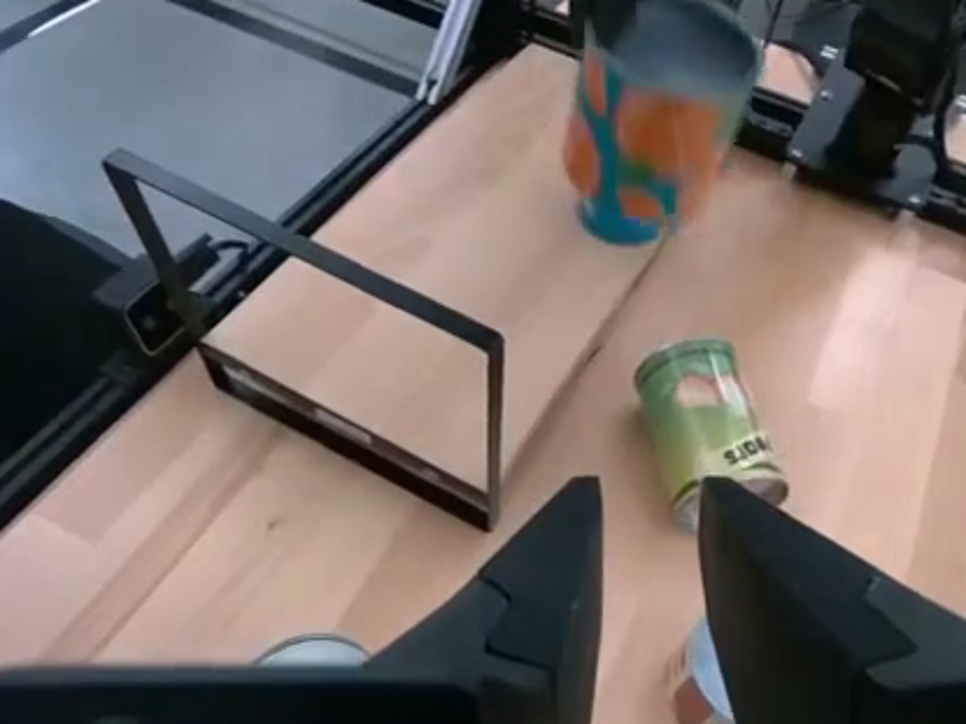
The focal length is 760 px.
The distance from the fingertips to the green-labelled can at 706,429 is 32.1cm.
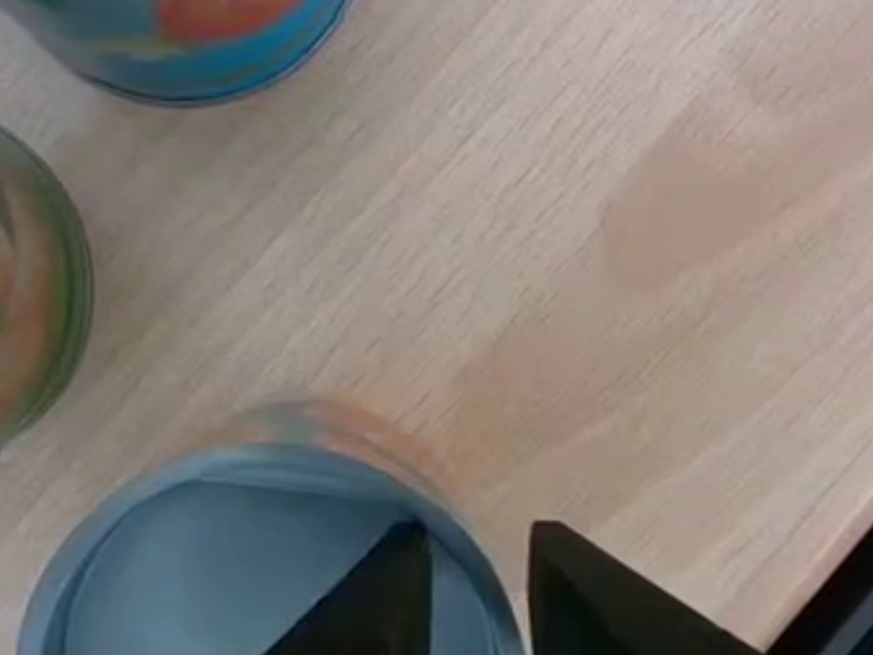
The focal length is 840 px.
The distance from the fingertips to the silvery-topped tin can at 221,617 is 4.5cm.
